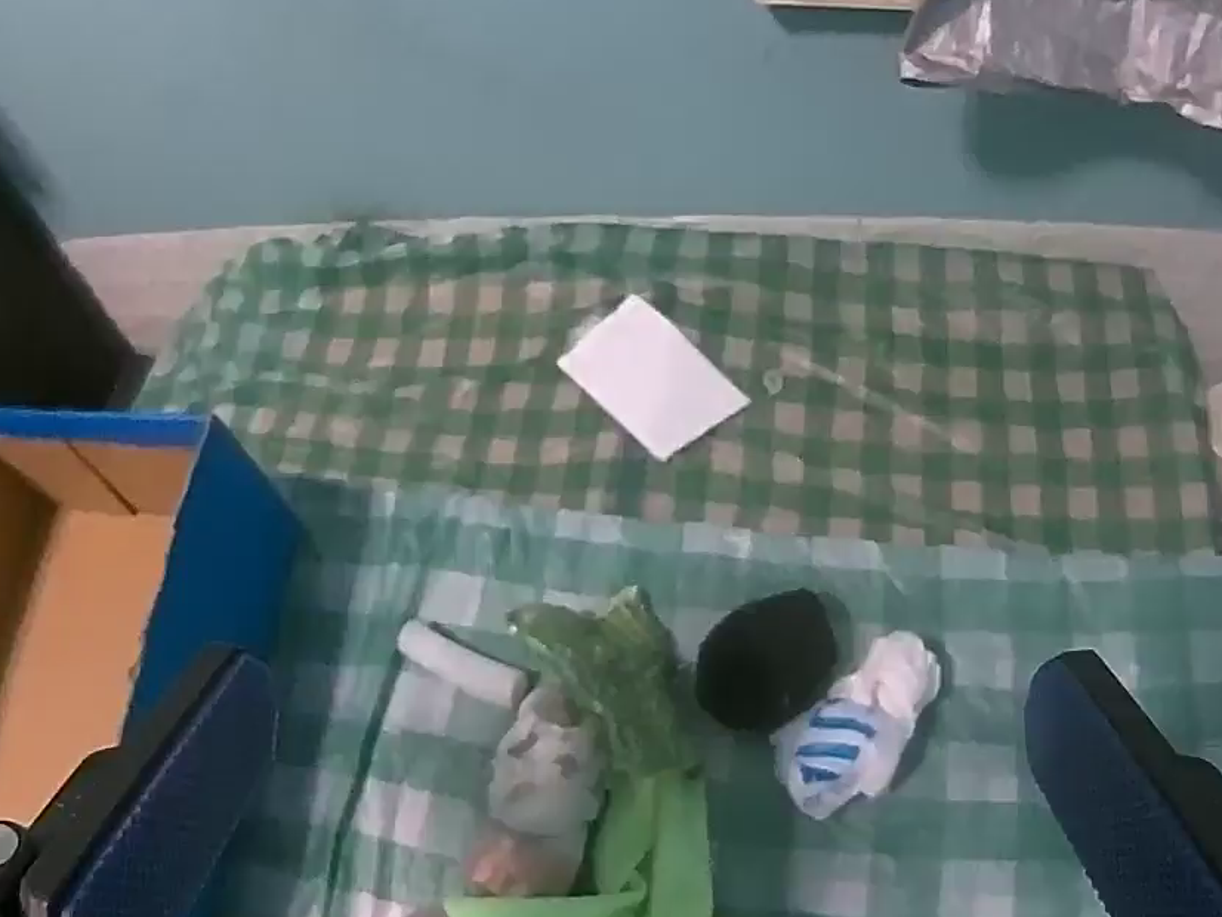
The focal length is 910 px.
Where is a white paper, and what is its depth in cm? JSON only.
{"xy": [630, 361], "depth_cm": 95.5}
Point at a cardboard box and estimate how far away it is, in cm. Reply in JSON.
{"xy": [56, 568], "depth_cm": 49.7}
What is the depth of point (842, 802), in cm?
36.5
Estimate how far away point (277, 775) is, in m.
0.415
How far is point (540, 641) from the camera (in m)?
0.399
